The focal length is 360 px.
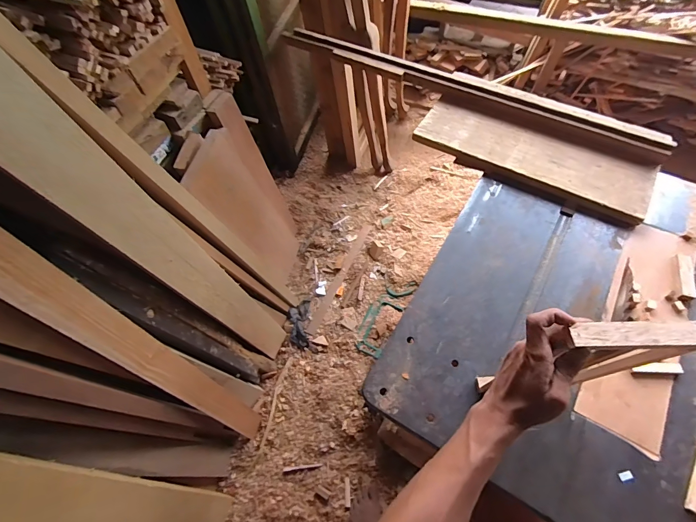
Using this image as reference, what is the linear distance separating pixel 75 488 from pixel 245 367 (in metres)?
0.52

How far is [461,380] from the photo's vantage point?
0.64 m

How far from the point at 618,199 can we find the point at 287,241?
43.13 inches

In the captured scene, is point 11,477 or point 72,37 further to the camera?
point 72,37

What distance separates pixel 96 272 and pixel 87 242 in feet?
0.18

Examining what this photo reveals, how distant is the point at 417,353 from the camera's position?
0.67 m

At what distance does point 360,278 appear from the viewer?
147.4 centimetres

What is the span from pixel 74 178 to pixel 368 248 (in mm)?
1124

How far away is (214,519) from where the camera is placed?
1068mm

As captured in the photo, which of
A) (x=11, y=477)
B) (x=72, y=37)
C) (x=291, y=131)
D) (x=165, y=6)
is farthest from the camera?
(x=291, y=131)

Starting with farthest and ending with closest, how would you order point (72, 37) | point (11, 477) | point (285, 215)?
point (285, 215) > point (72, 37) > point (11, 477)

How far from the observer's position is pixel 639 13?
158.8cm

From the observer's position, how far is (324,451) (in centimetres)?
120.9

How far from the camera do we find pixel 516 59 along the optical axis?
202.1cm

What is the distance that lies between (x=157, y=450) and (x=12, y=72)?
0.91 meters

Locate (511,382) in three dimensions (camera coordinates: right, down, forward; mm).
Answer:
(174, 129, 381)

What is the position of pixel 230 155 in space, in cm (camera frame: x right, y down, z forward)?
(-34.6, -31.2, 105.4)

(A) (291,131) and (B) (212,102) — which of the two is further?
(A) (291,131)

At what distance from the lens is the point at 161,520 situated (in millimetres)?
887

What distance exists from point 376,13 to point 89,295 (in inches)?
67.38

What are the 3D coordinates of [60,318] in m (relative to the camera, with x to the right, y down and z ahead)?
(-0.465, 0.092, 0.578)

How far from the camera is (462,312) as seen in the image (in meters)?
0.70

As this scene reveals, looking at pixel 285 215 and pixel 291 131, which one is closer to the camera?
pixel 285 215
